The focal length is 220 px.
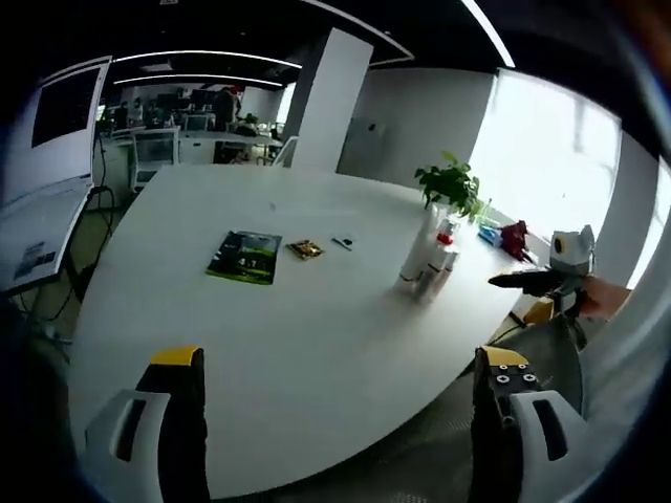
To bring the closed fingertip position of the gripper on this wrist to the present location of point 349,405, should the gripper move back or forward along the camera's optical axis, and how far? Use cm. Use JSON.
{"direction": "forward", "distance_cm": 8.4}

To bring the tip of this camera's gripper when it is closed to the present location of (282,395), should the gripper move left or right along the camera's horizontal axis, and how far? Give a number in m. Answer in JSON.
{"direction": "left", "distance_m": 0.060}

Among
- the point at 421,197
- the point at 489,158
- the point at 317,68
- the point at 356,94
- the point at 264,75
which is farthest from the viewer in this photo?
the point at 264,75

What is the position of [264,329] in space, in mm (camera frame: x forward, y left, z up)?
(271, 100, -104)

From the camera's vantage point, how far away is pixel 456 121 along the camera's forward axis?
2.16m

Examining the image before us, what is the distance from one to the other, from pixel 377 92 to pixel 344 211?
3526 mm

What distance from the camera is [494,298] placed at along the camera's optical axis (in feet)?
1.67

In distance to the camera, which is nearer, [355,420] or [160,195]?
[355,420]

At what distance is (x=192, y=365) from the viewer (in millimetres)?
76

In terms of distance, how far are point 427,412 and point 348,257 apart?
35.1 centimetres

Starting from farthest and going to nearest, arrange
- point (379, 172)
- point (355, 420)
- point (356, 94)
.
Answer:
1. point (379, 172)
2. point (356, 94)
3. point (355, 420)

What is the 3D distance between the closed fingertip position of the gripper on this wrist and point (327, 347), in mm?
170

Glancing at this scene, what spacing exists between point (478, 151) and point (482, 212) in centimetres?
117.5

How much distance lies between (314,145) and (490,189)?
91.48 inches

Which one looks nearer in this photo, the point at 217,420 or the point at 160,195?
the point at 217,420

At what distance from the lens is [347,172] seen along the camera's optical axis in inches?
149.62

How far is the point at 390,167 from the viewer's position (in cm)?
309.0

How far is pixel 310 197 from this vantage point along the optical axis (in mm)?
784

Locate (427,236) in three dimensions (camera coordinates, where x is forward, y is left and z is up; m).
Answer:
(0.361, -0.151, 0.026)

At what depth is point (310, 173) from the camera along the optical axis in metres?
1.15

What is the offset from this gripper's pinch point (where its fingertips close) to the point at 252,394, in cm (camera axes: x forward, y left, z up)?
(6.4, 9.1, -10.4)

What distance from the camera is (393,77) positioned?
2.75 metres

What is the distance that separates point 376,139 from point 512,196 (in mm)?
2221

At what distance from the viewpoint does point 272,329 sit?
275 millimetres

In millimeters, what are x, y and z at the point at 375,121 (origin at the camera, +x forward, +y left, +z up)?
(3172, -594, 2141)

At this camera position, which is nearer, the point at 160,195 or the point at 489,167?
the point at 160,195

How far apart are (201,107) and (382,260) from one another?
501.1 centimetres
